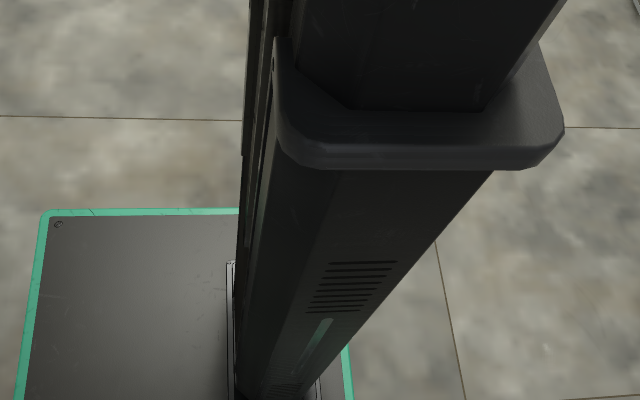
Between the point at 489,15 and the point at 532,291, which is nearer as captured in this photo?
the point at 489,15

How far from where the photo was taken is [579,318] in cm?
114.6

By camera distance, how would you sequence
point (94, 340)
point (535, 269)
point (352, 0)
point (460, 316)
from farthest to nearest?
point (535, 269) > point (460, 316) > point (94, 340) > point (352, 0)

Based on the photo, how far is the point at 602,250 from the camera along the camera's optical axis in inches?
48.44

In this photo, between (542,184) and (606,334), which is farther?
(542,184)

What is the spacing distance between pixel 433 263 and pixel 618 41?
0.911 meters

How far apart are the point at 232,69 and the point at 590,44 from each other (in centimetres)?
97.0

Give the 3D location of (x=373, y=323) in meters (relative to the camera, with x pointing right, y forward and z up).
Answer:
(0.102, 1.072, -0.235)

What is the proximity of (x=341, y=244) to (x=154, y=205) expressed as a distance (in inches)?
35.83

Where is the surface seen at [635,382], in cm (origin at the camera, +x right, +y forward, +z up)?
(61.6, 110.2, -35.6)

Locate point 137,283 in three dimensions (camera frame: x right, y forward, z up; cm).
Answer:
(-25.6, 79.2, -11.7)

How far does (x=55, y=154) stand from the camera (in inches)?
44.41

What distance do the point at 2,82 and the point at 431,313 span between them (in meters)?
1.003

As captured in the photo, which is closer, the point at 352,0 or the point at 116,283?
the point at 352,0

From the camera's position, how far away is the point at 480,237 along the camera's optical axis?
1196 millimetres

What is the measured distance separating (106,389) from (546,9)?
72.2 centimetres

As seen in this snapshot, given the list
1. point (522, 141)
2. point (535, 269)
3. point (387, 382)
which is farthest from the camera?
point (535, 269)

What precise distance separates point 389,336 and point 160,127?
25.08 inches

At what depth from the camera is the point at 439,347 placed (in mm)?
1071

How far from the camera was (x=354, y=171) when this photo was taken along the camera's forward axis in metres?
0.204

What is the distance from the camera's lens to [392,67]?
0.174 meters

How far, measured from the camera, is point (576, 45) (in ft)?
4.983

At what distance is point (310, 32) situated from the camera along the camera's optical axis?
0.586 feet
